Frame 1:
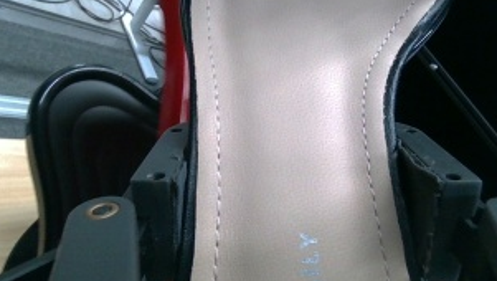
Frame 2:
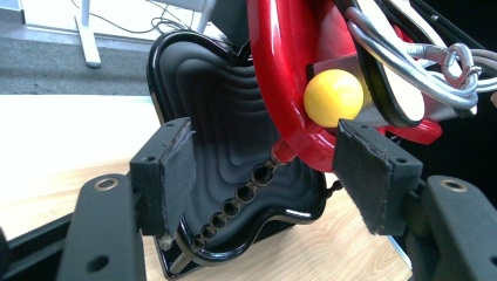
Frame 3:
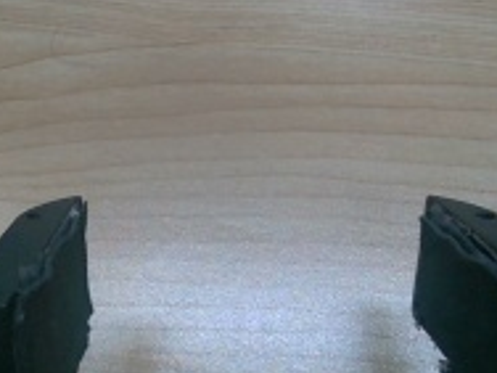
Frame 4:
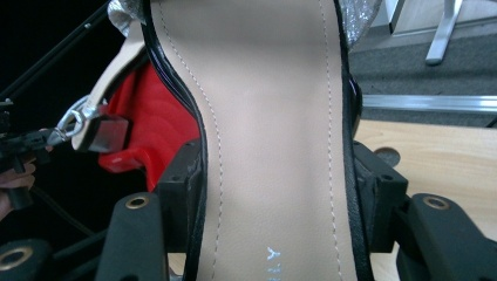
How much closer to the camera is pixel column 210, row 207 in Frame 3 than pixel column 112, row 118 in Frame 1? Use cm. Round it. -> 22
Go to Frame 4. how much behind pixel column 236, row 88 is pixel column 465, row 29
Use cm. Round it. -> 125
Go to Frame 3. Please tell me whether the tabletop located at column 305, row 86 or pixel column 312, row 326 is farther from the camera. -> tabletop located at column 305, row 86
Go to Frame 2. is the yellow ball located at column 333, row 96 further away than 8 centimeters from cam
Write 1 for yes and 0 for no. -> 1
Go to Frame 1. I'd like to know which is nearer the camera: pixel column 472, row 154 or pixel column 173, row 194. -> pixel column 173, row 194
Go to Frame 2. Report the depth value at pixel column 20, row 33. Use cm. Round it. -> 128
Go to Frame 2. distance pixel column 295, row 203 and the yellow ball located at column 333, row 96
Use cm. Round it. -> 30
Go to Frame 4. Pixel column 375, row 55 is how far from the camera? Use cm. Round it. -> 155
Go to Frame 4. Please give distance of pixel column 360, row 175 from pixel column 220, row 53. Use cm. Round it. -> 6
